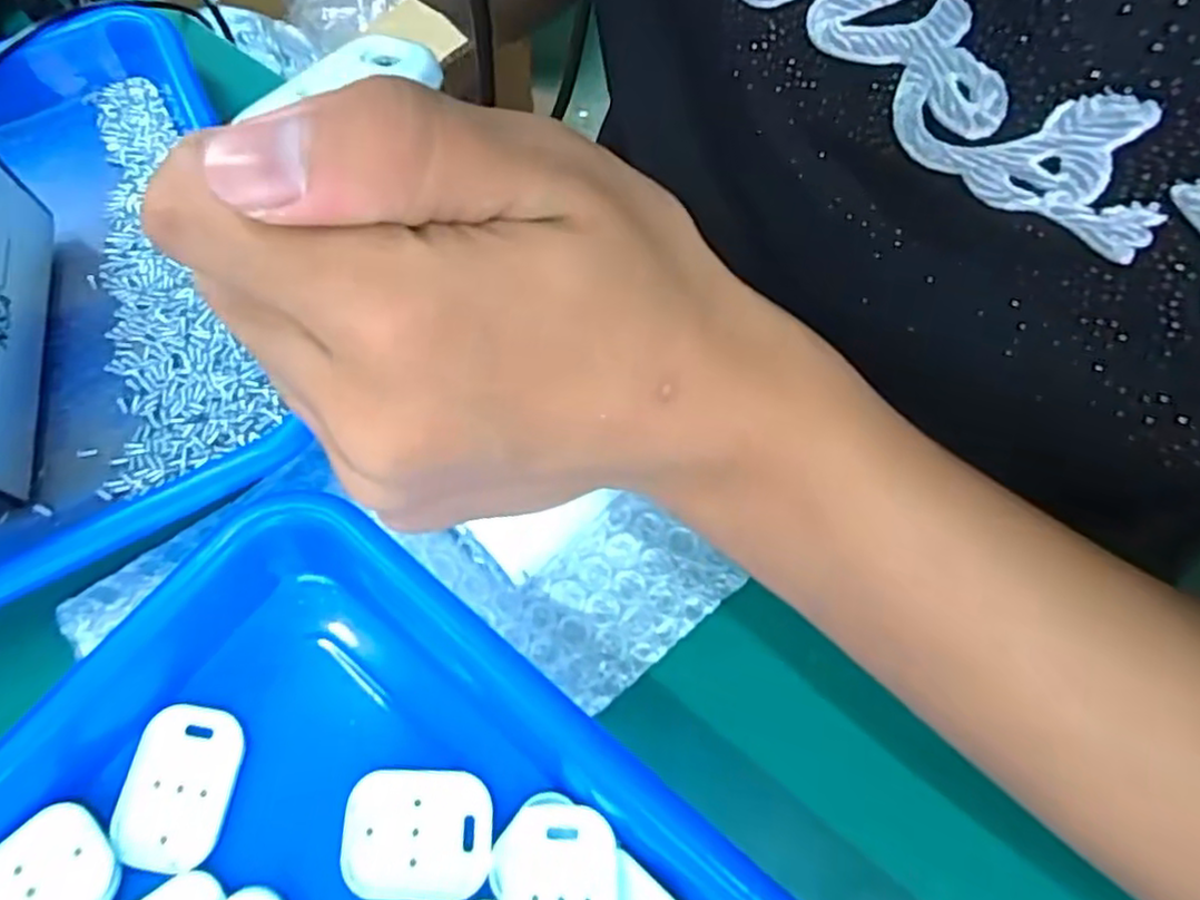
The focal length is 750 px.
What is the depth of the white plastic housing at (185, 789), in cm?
20.7
